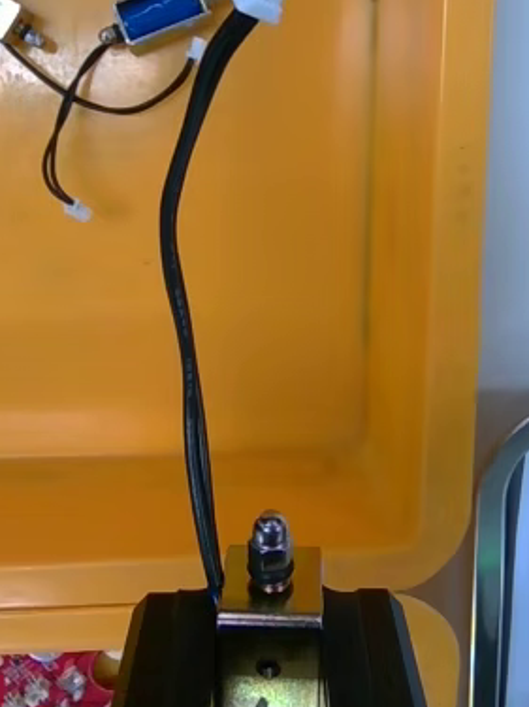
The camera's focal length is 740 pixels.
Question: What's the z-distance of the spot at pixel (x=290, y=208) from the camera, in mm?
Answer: 273 millimeters

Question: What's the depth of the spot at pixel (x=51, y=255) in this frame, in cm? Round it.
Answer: 27 centimeters

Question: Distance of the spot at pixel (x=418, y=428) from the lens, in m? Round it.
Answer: 0.24 meters

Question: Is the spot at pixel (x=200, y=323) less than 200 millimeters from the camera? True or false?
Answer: false

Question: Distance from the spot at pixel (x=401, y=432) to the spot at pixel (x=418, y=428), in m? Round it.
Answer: 0.02 meters

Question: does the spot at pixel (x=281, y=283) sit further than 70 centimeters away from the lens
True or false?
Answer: false

